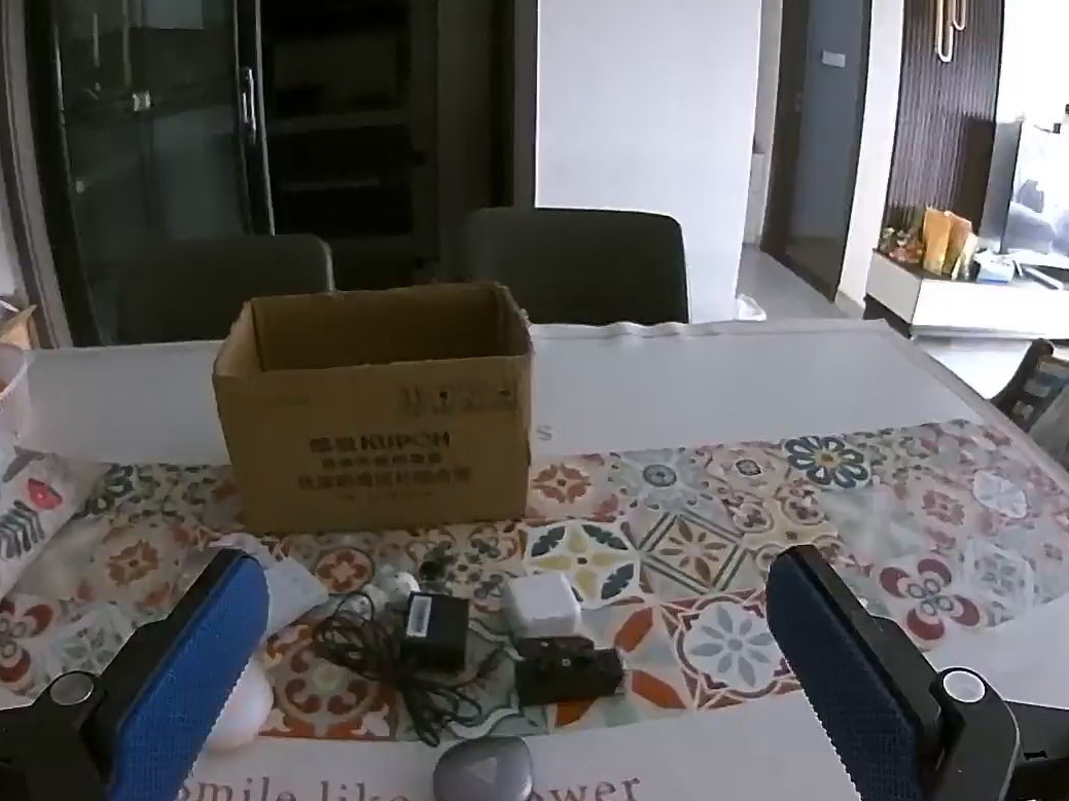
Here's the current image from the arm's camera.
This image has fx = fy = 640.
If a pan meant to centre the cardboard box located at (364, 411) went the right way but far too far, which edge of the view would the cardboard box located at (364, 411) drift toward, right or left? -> right
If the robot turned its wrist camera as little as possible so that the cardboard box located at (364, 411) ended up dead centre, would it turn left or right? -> left
